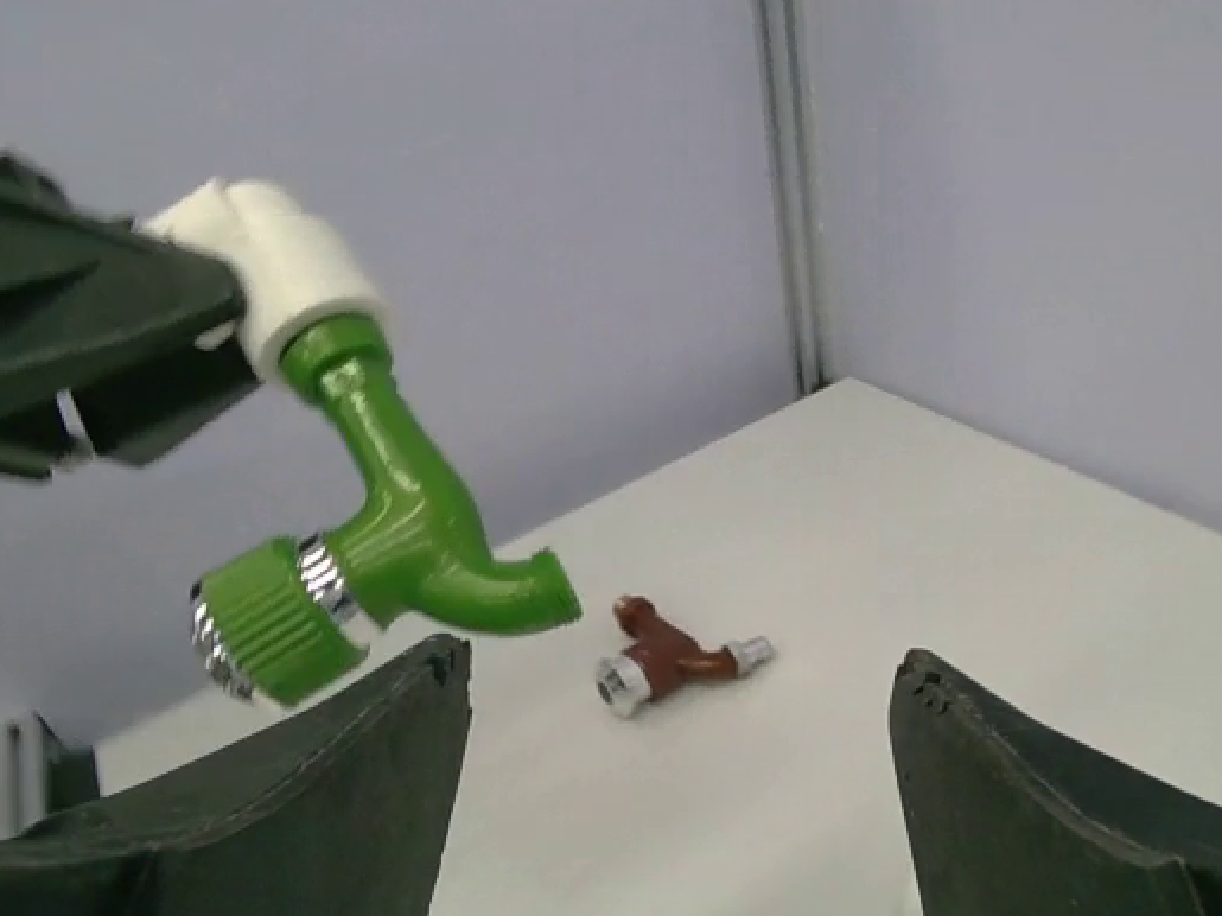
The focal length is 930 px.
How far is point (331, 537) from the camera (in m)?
0.221
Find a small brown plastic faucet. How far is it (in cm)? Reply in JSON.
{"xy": [665, 660], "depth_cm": 57.2}
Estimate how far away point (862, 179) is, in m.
0.762
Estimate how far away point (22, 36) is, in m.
0.515
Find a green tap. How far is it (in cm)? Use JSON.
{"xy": [290, 615], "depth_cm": 21.2}
